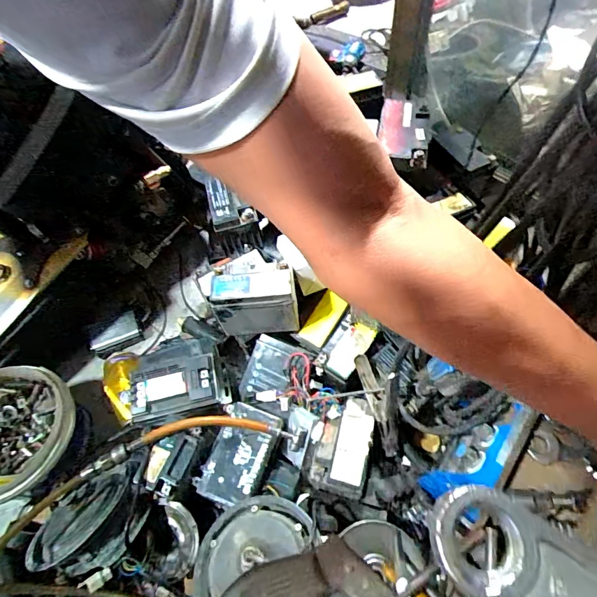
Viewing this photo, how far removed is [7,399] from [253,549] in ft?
1.68

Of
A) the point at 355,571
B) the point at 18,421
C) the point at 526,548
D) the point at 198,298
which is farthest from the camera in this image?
the point at 198,298

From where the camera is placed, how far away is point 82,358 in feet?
2.72

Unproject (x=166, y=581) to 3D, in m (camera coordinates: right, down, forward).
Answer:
(-0.198, 0.424, 0.601)

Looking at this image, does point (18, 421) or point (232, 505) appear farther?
point (18, 421)

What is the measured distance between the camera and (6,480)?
60.7 cm

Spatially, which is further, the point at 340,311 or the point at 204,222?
the point at 204,222

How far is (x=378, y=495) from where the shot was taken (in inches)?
24.92

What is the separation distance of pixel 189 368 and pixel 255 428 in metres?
0.15

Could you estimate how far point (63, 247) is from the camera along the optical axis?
0.72m

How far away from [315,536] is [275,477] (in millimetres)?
135

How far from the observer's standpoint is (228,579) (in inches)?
20.39

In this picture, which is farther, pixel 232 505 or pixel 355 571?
pixel 232 505

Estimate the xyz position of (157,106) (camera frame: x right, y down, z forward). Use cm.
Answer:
(-7.4, -10.0, 21.0)

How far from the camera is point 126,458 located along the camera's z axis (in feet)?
1.97

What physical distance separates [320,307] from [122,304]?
0.45m

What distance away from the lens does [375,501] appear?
0.63m

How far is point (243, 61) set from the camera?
7.69 inches

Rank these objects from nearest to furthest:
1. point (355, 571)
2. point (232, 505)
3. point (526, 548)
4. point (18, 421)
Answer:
point (526, 548) → point (355, 571) → point (232, 505) → point (18, 421)

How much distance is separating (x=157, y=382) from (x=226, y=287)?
209 millimetres

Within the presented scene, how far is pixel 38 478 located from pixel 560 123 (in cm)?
77.2

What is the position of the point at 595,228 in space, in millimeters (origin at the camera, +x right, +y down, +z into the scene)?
(239, -57, 324)

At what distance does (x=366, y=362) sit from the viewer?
64.1 centimetres
